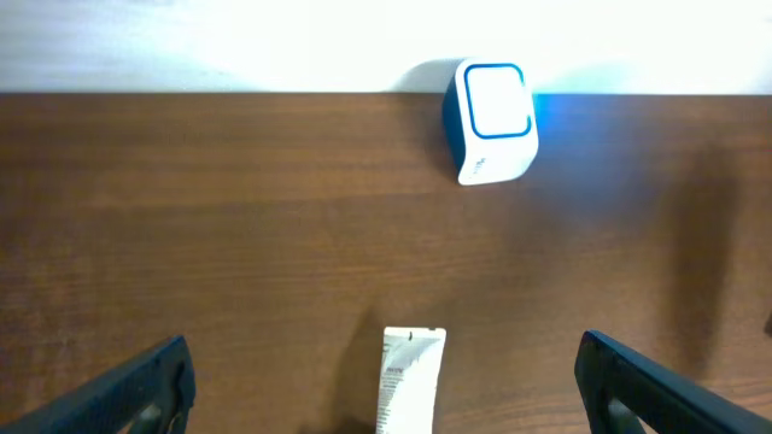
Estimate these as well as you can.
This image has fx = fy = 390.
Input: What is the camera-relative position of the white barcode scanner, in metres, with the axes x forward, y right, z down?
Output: (0.441, 0.113, -0.113)
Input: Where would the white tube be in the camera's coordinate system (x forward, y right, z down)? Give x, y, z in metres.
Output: (0.336, 0.015, 0.124)
